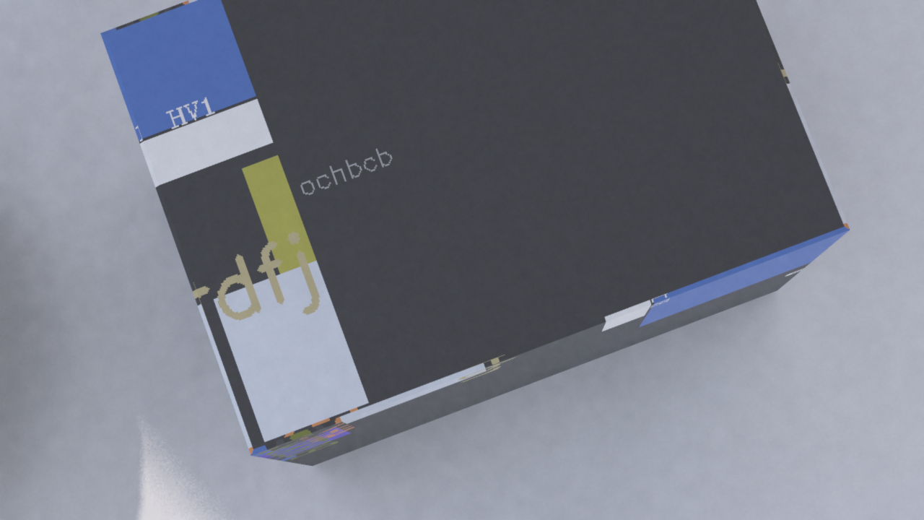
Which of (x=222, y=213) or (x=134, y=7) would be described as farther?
(x=134, y=7)

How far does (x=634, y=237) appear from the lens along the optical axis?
316mm

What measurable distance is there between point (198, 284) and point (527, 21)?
0.235ft

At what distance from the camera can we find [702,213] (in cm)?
31.6

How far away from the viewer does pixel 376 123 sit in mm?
320

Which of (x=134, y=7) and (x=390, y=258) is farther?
(x=134, y=7)

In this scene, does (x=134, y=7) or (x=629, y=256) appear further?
(x=134, y=7)

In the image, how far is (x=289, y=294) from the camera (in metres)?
0.316

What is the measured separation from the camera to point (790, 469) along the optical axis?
40.2 centimetres

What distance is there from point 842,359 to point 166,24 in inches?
6.60

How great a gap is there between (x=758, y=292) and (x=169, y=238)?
0.128 m

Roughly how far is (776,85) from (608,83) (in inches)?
1.11

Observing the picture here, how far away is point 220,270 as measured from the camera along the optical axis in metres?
0.317

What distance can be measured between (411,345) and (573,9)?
0.064 m

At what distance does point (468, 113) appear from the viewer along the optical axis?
0.319 metres

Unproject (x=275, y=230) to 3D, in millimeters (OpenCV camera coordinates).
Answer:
(-32, -5, 318)

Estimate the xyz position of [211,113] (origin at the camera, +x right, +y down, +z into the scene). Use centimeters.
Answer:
(-4.3, -2.5, 32.1)

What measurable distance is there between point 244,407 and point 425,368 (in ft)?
0.102

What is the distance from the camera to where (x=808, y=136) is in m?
0.317

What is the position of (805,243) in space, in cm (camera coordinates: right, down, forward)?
(5.8, -0.3, 31.5)

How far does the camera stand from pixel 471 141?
319 mm
